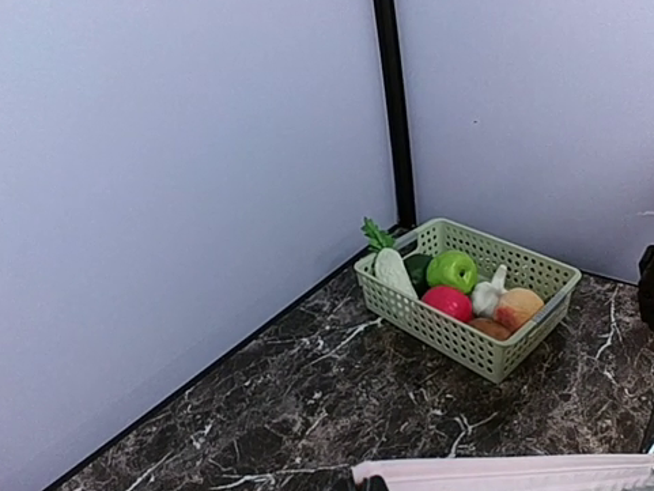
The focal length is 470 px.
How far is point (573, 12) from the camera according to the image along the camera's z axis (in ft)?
2.018

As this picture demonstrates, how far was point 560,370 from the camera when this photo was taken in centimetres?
56.2

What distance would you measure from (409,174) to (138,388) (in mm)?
695

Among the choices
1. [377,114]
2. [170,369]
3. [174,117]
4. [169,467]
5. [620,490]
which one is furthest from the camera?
[377,114]

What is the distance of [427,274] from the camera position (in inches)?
27.93

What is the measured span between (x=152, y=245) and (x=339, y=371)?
1.036 feet

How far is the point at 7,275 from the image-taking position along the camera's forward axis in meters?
0.466

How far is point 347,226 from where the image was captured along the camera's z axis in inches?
36.13

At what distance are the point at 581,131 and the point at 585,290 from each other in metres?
0.273

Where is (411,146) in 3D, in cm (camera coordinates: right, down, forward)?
(18.0, -21.3, 97.3)

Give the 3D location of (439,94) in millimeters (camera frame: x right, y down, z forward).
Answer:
(220, -297, 866)

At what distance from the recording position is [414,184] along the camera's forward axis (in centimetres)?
101.5

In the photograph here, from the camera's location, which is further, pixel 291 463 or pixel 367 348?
pixel 367 348

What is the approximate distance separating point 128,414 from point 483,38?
85.7 cm

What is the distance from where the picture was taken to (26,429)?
50.2cm

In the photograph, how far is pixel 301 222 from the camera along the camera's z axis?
0.818m

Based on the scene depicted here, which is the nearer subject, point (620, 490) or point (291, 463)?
point (620, 490)

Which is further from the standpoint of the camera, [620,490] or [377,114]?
[377,114]

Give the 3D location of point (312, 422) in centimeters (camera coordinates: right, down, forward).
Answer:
(-2.1, 22.8, 57.3)

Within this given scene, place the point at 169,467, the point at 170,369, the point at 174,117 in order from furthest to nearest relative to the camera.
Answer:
the point at 170,369 > the point at 174,117 > the point at 169,467

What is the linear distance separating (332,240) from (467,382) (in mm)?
402

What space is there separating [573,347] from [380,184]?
52.3 cm

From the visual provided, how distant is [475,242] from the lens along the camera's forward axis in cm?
76.3
